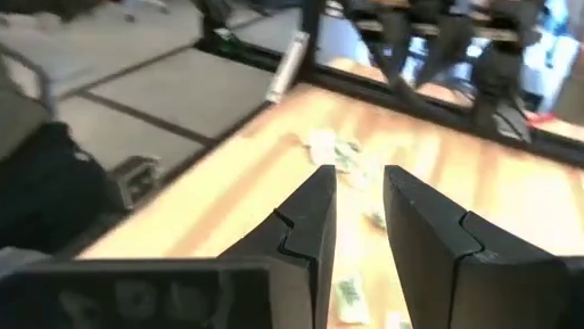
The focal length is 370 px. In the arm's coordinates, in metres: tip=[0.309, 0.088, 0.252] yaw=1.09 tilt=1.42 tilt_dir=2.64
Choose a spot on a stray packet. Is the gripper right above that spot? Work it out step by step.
Stray packet: pixel (353, 298)
Where the gripper would land: below the image
Offset right in the image ≈ 0.036 m
Offset up in the image ≈ 0.146 m
Image right, in the arm's axes = (cos(yaw), sin(yaw)) = (cos(1.09), sin(1.09)) = (0.462, 0.887)
Image up, in the arm's axes = (-sin(yaw), cos(yaw)) = (-0.887, 0.462)
Move = offset right · image right + offset up · image up = 0.036 · (0.462, 0.887) + 0.146 · (-0.887, 0.462) = (-0.113, 0.099) m
New position = tip + move = (0.309, 0.088) + (-0.113, 0.099) = (0.196, 0.187) m
Distance to move = √((-0.113)² + 0.099²) = 0.150 m
Lined up (within 0.02 m)? 0.150 ≥ 0.02, so no
